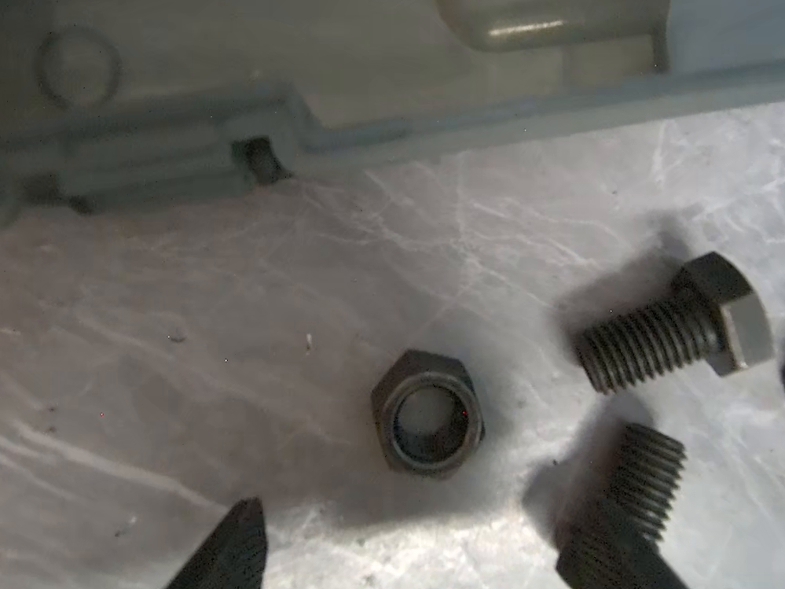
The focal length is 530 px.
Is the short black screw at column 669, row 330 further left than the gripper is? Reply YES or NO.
NO
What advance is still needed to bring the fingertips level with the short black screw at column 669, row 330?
2 centimeters
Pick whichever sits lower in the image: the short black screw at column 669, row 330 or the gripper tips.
the gripper tips
